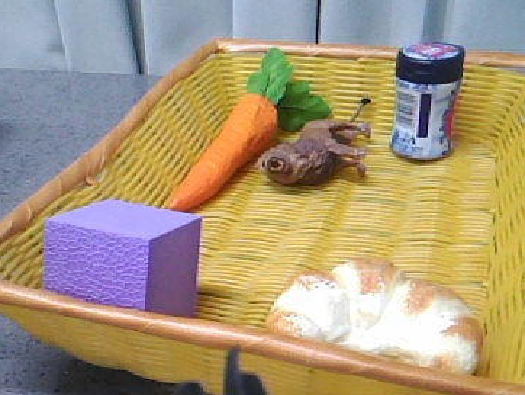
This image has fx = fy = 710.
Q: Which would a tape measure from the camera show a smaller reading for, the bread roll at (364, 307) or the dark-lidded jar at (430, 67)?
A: the bread roll
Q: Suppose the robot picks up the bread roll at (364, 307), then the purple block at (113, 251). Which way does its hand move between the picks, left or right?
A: left
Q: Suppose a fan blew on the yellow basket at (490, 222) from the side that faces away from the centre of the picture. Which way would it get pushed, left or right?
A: left
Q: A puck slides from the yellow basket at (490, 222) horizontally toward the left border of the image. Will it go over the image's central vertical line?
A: yes
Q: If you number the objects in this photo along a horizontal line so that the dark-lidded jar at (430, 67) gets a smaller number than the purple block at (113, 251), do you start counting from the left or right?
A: right
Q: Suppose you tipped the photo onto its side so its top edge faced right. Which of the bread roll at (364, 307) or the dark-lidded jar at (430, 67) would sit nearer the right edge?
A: the dark-lidded jar
